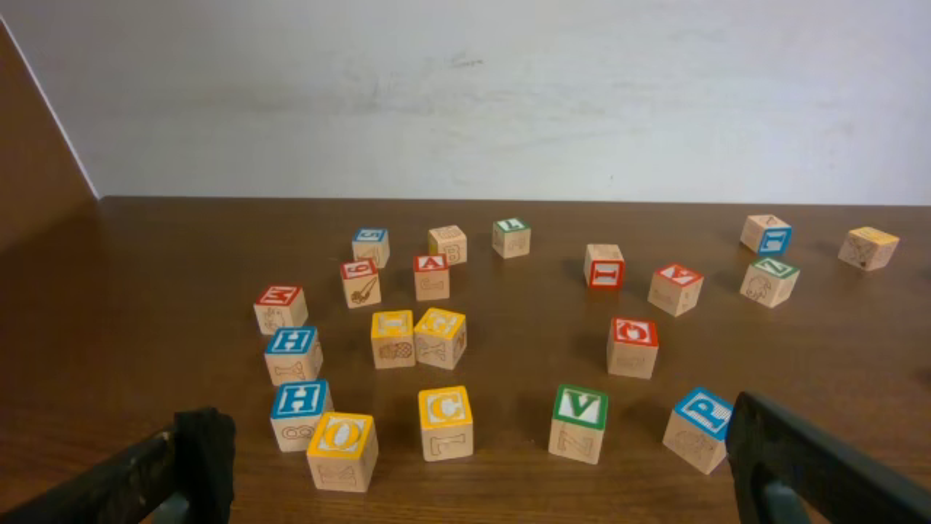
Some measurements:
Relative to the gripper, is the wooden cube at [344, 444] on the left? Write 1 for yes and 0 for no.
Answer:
1
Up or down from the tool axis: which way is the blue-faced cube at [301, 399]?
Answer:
It's down in the gripper's frame.
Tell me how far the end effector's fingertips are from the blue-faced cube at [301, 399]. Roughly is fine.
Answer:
That's about 22 cm.
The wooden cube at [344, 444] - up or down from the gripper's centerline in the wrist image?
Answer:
Needs to go down.
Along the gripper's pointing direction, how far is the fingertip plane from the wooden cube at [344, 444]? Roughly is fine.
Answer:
Close to 12 cm.
